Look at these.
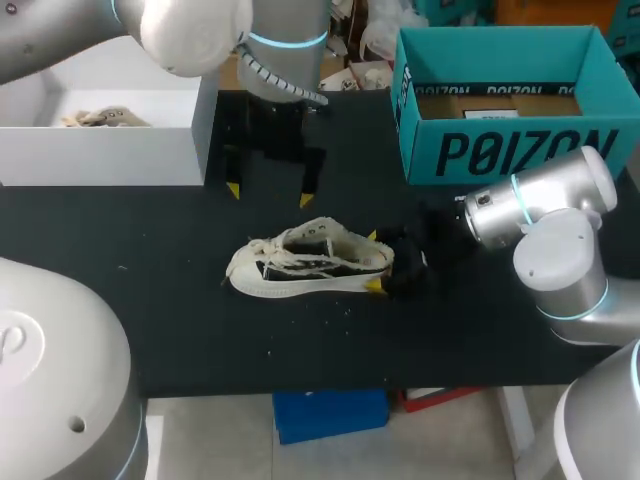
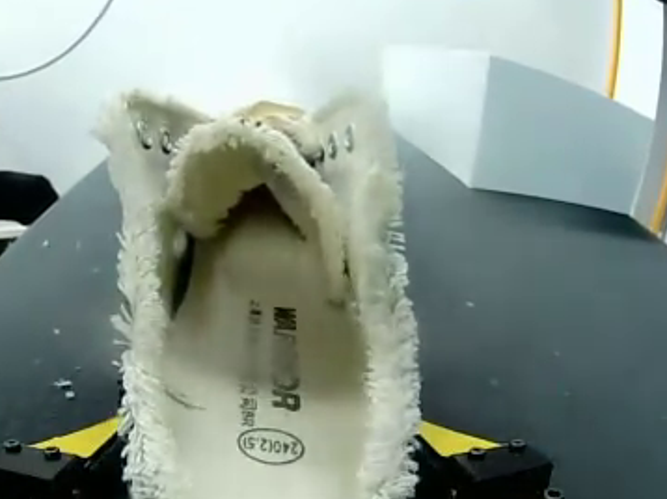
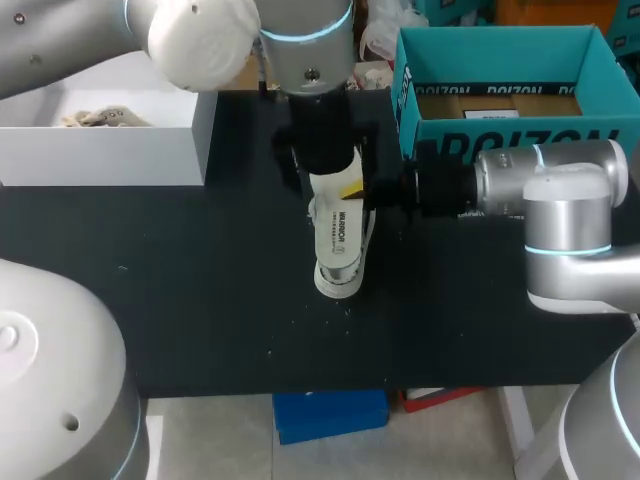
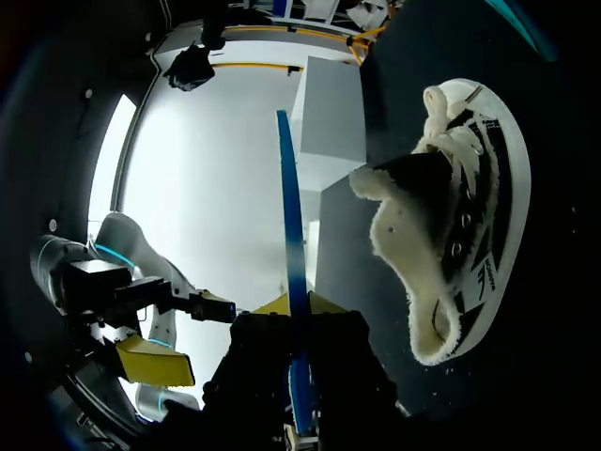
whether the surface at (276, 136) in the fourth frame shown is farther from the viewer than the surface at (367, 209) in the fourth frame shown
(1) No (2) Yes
(2)
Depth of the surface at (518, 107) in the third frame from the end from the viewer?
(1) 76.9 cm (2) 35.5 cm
(2)
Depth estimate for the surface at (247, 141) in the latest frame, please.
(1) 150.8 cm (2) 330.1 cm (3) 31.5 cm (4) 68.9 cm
(1)
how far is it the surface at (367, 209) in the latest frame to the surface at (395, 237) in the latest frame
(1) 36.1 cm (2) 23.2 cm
(2)
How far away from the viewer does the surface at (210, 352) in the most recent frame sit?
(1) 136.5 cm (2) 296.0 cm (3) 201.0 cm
(1)
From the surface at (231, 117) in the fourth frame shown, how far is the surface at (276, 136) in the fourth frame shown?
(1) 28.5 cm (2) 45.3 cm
(2)
